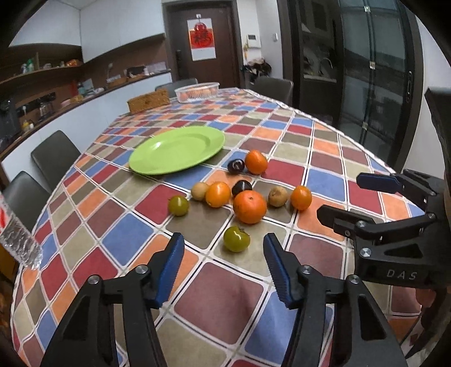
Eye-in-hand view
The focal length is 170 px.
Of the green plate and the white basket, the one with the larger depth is the white basket.
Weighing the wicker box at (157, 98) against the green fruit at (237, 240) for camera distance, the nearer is the green fruit.
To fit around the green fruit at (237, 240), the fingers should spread 3 cm.
